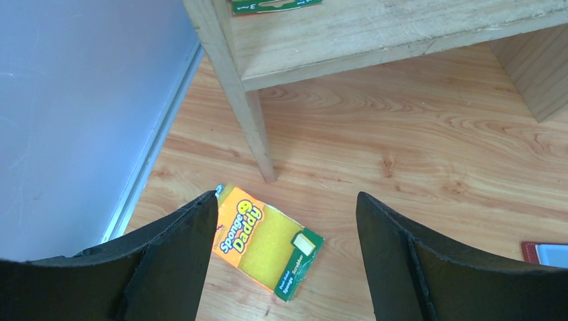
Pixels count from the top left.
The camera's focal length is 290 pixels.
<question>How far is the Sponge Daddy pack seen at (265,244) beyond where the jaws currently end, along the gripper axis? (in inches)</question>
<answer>Roughly 1.6 in.</answer>
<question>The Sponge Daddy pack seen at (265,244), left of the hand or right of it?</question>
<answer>Left, as far as I can tell.</answer>
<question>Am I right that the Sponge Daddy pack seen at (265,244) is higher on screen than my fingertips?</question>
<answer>No.</answer>
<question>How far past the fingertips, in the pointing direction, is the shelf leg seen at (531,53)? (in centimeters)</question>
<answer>27.9 cm more.</answer>
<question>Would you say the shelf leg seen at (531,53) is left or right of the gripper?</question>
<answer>Right.</answer>
